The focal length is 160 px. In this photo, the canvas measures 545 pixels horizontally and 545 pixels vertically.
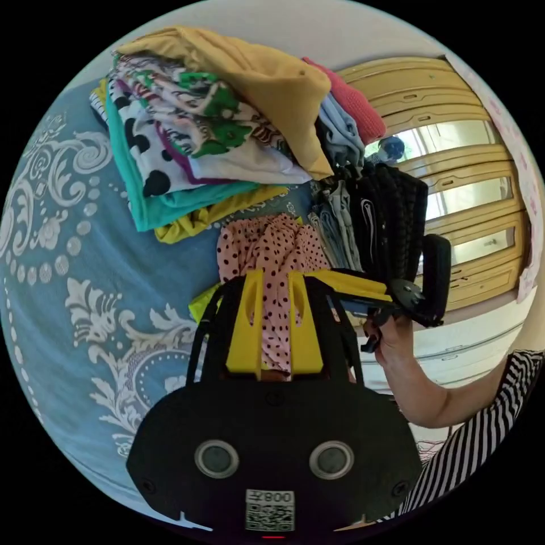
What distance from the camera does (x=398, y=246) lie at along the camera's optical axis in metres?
0.433

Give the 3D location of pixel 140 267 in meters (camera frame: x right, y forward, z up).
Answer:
(-0.169, 0.160, 0.012)

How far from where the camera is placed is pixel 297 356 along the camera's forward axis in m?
0.066

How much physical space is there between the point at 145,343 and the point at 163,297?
65 mm

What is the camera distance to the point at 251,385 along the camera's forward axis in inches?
1.98

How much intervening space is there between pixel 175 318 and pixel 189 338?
0.111 feet

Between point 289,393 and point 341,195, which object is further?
point 341,195

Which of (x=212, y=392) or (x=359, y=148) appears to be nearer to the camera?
(x=212, y=392)

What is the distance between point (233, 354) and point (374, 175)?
60.3 cm

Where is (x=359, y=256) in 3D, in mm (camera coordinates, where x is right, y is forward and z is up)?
(323, 553, 77)

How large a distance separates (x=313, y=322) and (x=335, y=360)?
0.92 inches

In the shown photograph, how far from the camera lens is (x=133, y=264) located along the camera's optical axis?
0.153 m

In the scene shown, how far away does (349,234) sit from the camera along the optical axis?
20.27 inches

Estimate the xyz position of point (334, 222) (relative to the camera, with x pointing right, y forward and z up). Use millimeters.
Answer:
(211, 518, 190)

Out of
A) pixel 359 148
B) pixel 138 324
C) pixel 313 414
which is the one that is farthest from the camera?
pixel 359 148

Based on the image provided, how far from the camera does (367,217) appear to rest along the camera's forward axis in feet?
1.498

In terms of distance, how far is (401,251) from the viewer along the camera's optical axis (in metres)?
0.434

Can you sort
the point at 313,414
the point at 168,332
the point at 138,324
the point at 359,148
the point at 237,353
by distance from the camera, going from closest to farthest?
the point at 313,414 → the point at 237,353 → the point at 138,324 → the point at 168,332 → the point at 359,148

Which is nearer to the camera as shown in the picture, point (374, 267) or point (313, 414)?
point (313, 414)

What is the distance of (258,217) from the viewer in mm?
337

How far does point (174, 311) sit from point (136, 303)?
0.171 ft

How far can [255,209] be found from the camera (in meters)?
0.333

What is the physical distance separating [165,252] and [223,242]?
92 mm
